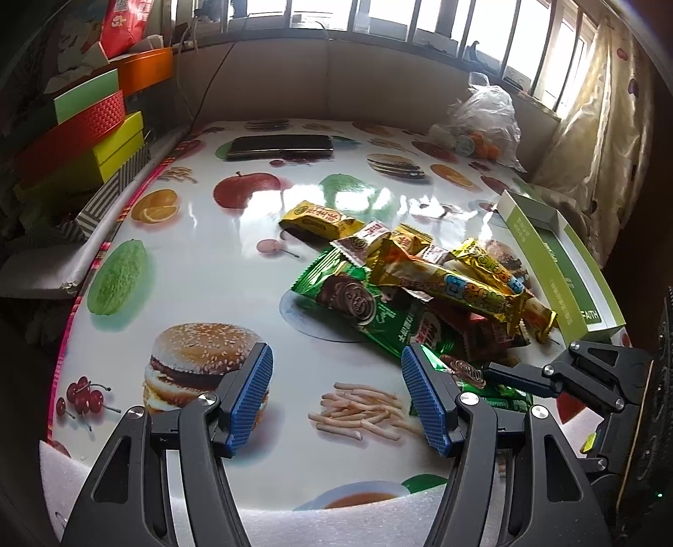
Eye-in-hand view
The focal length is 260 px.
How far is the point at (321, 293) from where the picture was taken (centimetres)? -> Looks like 18.9 centimetres.
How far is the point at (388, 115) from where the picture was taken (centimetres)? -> Looks like 51.2 centimetres.
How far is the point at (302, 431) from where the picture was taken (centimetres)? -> Looks like 13.8 centimetres.
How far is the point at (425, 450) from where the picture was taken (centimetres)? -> Looks like 13.6 centimetres.
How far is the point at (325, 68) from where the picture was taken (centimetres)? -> Looks like 42.1 centimetres.
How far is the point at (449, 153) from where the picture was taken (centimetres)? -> Looks like 46.3 centimetres.
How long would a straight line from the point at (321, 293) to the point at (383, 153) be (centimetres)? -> Close to 32.2 centimetres.
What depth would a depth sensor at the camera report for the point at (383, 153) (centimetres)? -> 39.7 centimetres, roughly.
